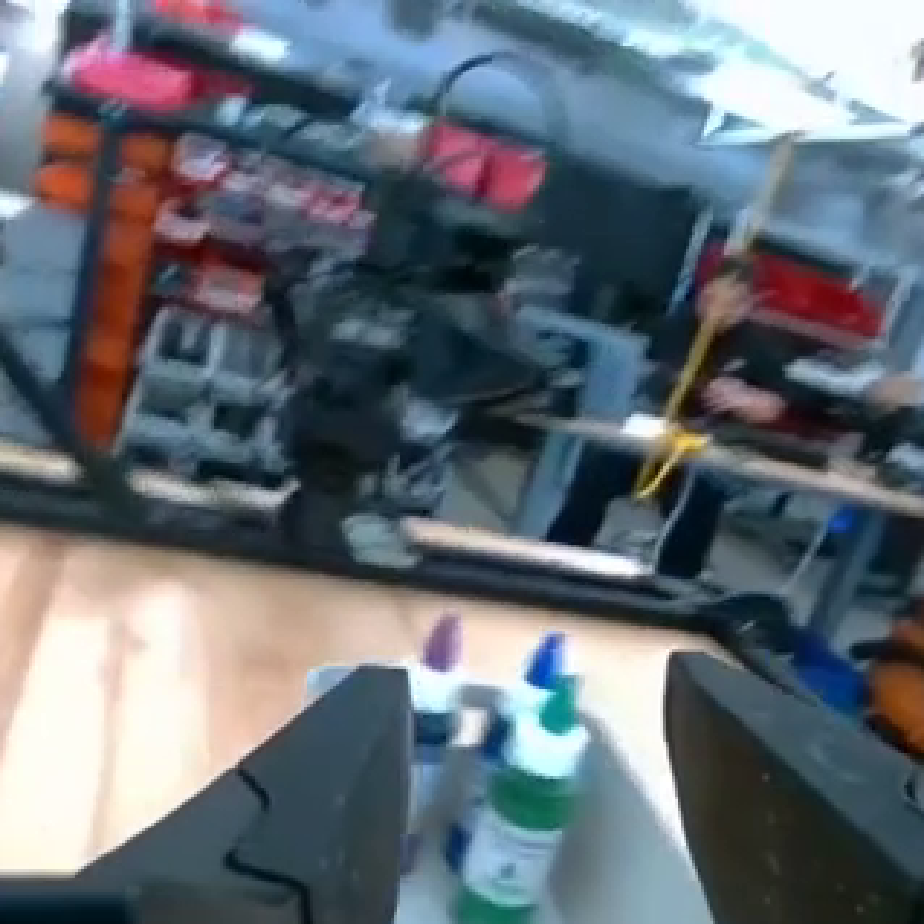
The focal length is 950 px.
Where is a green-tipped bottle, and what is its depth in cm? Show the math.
Position in the image: (525, 812)
Opposite edges: (487, 797), (567, 824)
Apparent span = √((567 − 487)² + (824 − 797)²) = 84 px
Real span ≈ 3.3 cm
Distance = focal length × real span / apparent span = 950 × 3.3 / 84 = 37.3 cm
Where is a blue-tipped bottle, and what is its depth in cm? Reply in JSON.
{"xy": [546, 670], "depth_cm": 39.8}
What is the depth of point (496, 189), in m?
2.327
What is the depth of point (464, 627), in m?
0.703
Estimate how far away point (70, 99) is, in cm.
225.6
